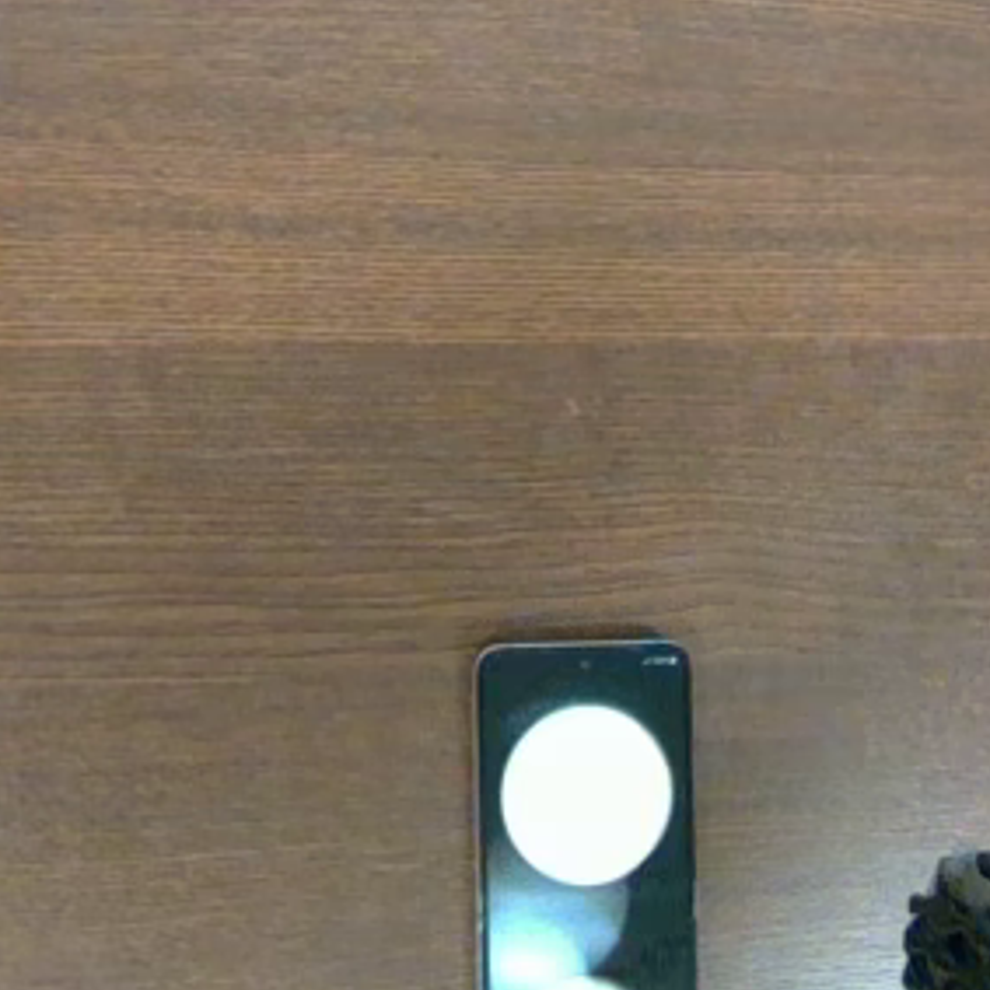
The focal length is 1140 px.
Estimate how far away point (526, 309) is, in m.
0.378
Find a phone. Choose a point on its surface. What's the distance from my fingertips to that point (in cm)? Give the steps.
Where the fingertips would meet: pixel (407, 904), depth: about 9.5 cm
Phone: pixel (582, 704), depth: about 36.4 cm
Forward = object depth - fingertip depth = 36.4 - 9.5 = 26.9 cm
Right of the fingertips: about 5.3 cm
Down from the fingertips: about 3.1 cm
Total distance = sqrt(forward^2 + right^2 + down^2) = sqrt(26.9^2 + 5.3^2 + 3.1^2) = 27.6 cm
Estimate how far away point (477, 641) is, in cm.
36.6
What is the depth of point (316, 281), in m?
0.366
